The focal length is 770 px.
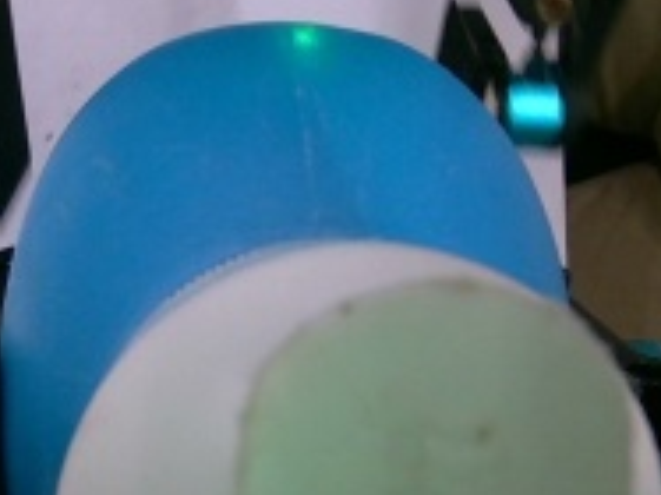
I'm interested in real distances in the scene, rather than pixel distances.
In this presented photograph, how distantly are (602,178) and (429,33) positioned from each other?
0.829 ft

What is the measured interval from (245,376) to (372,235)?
0.03 meters

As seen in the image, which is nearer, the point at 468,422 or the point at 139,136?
the point at 468,422

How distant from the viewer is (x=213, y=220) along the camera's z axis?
0.255 feet

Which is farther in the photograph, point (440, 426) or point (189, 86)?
point (189, 86)

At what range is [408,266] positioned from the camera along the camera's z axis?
0.06 metres

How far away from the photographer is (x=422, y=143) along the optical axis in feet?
0.29

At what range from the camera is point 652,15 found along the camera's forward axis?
1.509 feet

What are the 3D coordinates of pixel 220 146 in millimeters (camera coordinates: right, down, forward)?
(-12, -11, 82)

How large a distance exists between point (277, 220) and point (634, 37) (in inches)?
17.26

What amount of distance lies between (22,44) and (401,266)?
254mm

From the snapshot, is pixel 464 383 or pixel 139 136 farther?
pixel 139 136

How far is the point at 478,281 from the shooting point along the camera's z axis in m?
0.06

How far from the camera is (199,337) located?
6.0cm

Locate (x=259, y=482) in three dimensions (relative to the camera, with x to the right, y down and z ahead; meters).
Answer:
(-0.005, 0.018, 0.057)

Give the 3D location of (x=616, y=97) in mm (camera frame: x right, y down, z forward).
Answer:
(165, -88, 493)

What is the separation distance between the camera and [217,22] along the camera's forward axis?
28.8cm

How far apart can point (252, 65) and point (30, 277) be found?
0.116 feet

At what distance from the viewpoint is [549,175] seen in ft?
1.04

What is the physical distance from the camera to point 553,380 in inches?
2.53
